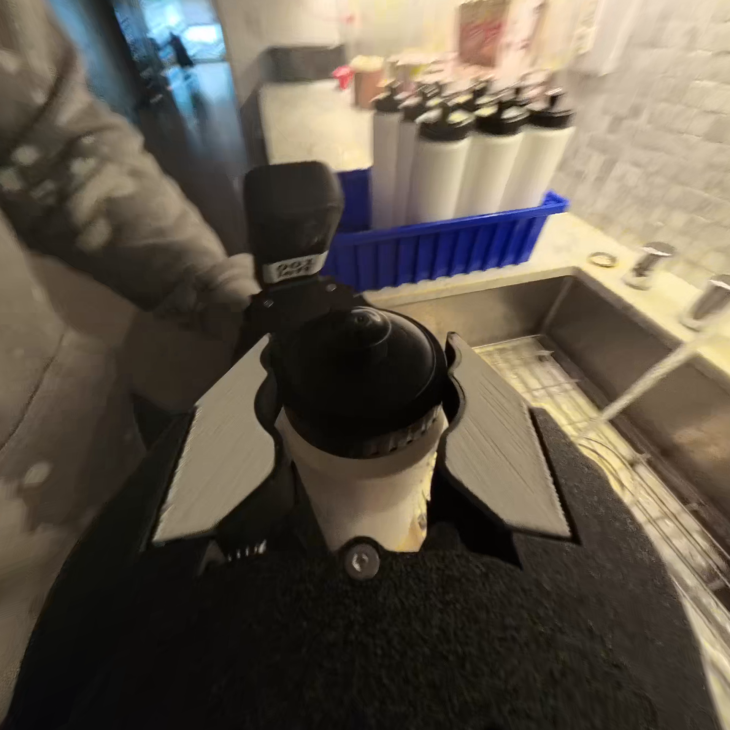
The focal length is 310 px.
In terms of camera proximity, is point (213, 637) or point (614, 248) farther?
point (614, 248)

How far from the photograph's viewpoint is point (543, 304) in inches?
23.35

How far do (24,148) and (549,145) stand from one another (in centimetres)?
54.4

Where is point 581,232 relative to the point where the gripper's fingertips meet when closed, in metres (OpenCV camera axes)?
(0.434, -0.251, 0.460)

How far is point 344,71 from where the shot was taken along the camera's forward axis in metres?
1.819

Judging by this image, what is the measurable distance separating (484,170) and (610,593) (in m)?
0.490

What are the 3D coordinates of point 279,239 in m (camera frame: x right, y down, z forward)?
(-0.043, -0.063, 0.153)

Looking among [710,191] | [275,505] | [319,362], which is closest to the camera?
[275,505]

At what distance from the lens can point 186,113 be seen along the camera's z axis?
4.793 metres

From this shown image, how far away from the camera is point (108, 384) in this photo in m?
0.214

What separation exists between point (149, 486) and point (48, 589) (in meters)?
0.162

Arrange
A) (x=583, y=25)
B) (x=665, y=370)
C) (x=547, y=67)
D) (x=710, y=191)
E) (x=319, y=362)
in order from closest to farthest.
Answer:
(x=319, y=362), (x=665, y=370), (x=710, y=191), (x=583, y=25), (x=547, y=67)

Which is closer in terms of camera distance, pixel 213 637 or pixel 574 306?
pixel 213 637

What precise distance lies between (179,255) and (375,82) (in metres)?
1.648

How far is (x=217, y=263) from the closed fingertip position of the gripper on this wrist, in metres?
0.193

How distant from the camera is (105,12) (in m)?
4.160

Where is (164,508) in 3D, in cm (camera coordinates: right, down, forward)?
(-4.2, 3.0, 6.4)

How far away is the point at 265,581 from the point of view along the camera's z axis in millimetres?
49

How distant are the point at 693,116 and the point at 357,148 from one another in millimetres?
887

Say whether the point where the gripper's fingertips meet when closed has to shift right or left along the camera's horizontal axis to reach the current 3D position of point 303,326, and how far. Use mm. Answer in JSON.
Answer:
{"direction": "left", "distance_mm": 24}

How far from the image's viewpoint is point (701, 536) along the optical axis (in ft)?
1.323

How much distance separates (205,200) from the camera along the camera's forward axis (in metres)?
3.015

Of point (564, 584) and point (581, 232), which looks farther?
point (581, 232)

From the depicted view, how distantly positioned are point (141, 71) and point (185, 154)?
2.009 meters

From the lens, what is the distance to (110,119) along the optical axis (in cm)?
23.3

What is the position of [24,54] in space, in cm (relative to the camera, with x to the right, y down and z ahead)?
(-20.4, -18.7, 18.4)

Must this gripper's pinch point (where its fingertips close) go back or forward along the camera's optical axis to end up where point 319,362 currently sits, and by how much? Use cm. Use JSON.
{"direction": "back", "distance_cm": 4.4}
